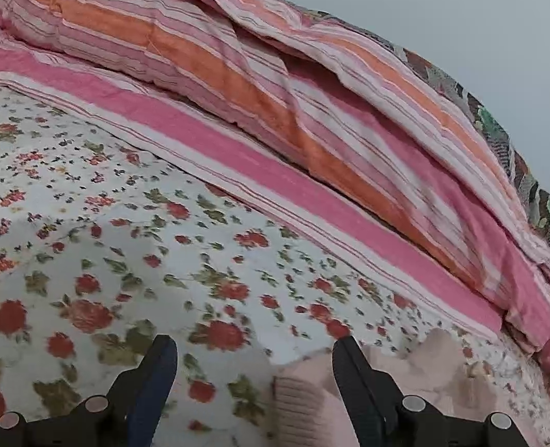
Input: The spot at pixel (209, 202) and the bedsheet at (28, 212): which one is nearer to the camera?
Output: The bedsheet at (28, 212)
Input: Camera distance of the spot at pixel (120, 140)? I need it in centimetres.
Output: 26.7 centimetres
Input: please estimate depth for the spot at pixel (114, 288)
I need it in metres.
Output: 0.150 metres
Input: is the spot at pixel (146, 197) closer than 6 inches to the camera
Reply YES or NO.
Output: NO
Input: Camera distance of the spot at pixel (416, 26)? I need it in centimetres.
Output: 48.9 centimetres
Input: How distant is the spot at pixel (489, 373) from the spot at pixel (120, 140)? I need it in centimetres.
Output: 51.9 centimetres
